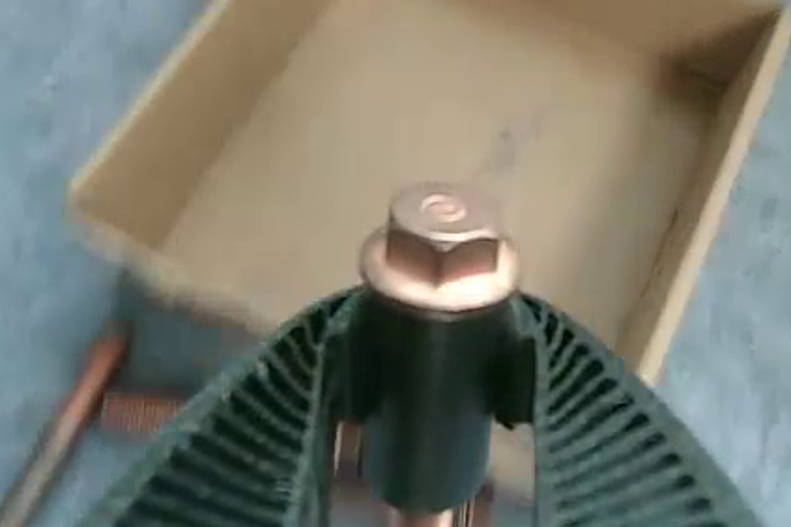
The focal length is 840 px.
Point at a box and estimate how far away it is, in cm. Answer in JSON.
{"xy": [429, 25], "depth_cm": 30.7}
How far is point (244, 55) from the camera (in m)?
0.26
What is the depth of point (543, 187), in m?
0.28
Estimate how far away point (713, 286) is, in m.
0.27
